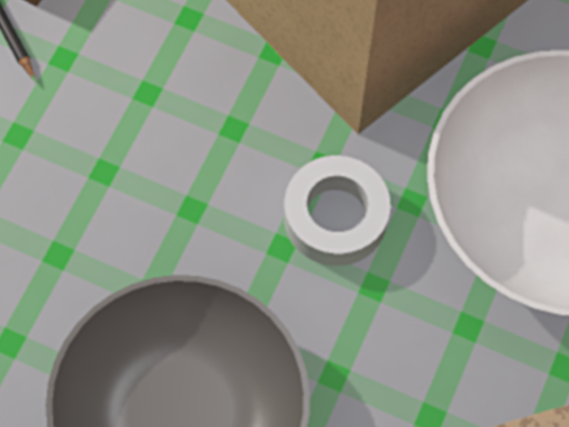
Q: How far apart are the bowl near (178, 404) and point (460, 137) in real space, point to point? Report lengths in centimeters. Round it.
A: 20
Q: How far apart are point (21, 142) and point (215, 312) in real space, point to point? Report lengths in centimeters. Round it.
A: 15
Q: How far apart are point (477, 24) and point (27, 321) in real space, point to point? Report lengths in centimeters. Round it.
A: 29
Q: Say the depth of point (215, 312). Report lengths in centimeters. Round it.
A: 70
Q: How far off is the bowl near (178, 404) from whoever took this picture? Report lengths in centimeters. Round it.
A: 69
